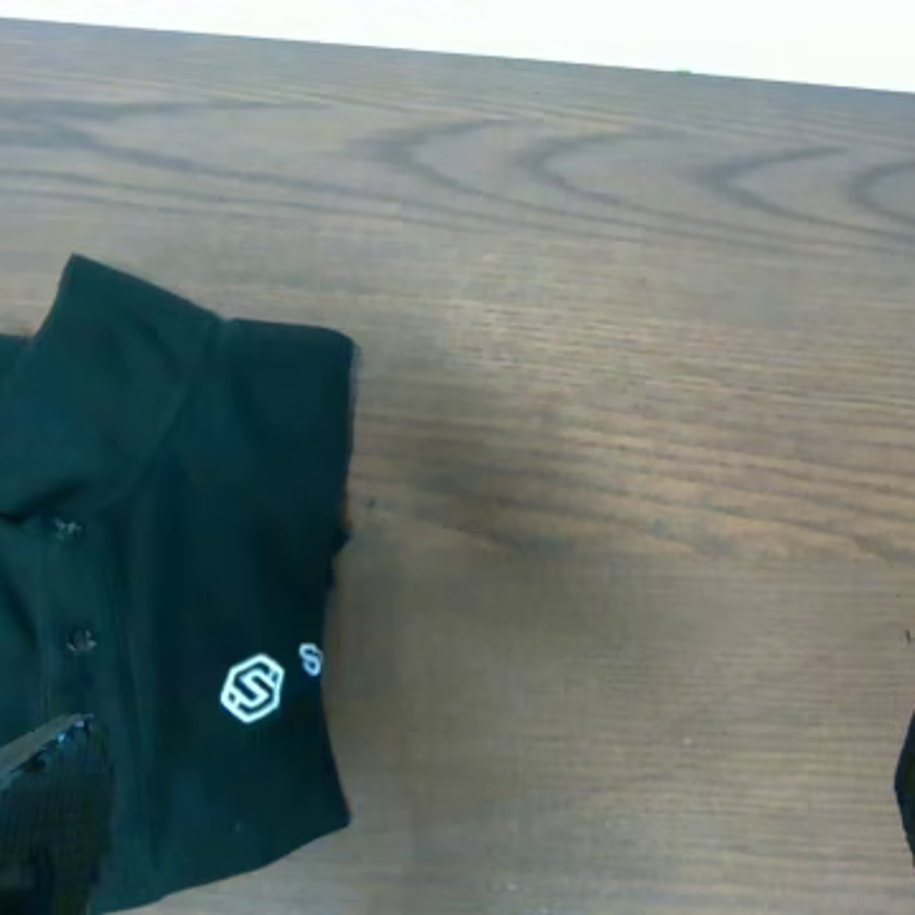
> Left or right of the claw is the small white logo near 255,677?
Left.
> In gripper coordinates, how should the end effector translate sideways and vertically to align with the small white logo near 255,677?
8.3 centimetres to the left / 12.8 centimetres down.
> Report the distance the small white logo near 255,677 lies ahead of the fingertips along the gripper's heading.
16.0 centimetres.
